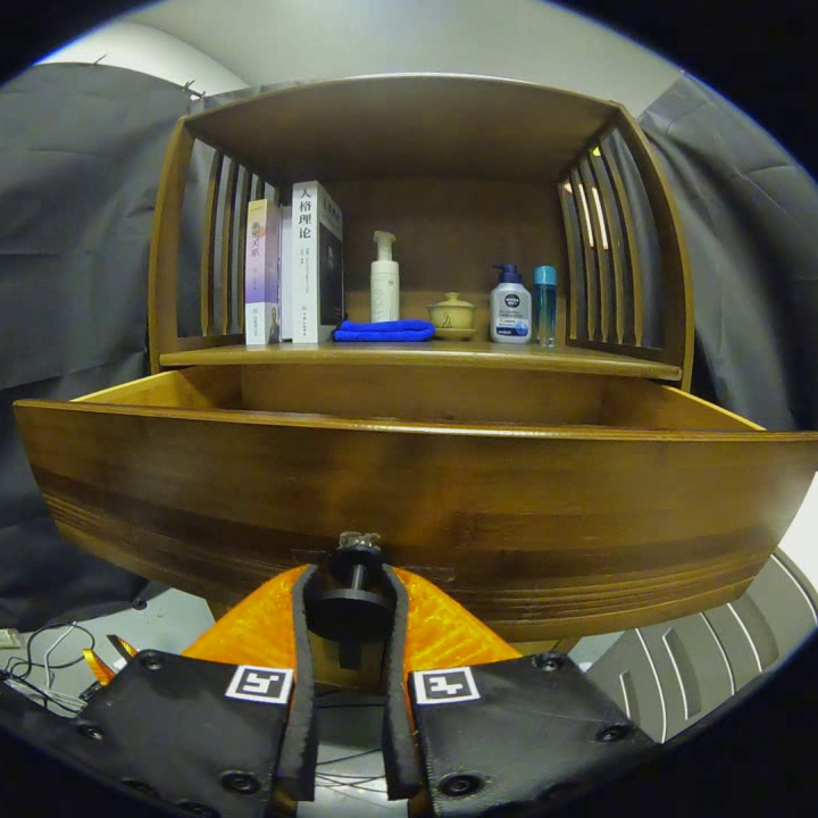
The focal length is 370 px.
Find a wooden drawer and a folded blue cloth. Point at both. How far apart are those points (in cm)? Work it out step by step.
Wooden drawer: pixel (418, 501), depth ≈ 15.0 cm
Folded blue cloth: pixel (384, 332), depth ≈ 47.5 cm
Gap across the image ≈ 17.5 cm
Depth gap = 47.5 − 15.0 = 32.5 cm
Distance = √(gap across the image² + depth gap²) = √(17.5² + 32.5²) = 36.9 cm
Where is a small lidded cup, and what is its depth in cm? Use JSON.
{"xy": [452, 315], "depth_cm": 51.0}
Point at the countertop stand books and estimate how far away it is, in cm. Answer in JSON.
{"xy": [295, 267], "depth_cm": 43.6}
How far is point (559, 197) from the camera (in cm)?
47.0
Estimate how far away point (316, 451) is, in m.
0.149
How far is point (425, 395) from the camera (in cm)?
40.8
